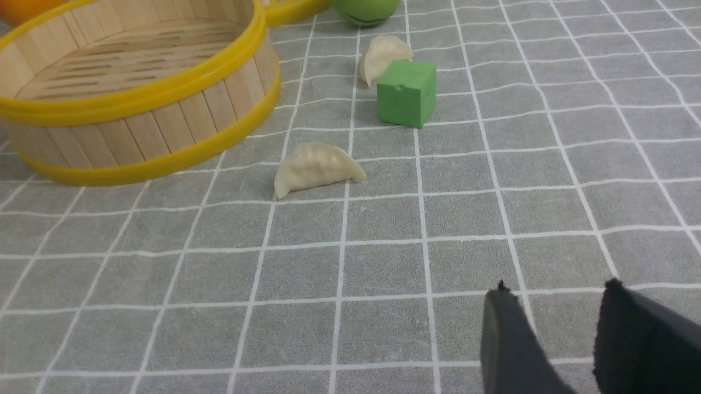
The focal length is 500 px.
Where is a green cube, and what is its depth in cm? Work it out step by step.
Position in the image: (407, 80)
Opposite edges: (403, 125), (409, 61)
Apparent span = √((409 - 403)² + (125 - 61)²) = 64 px
Real span ≈ 4.7 cm
Depth = focal length · real span / apparent span = 500 · 4.7 / 64 = 36.7 cm
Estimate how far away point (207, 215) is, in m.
0.32
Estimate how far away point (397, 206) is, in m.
0.31
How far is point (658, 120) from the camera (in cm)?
34.7
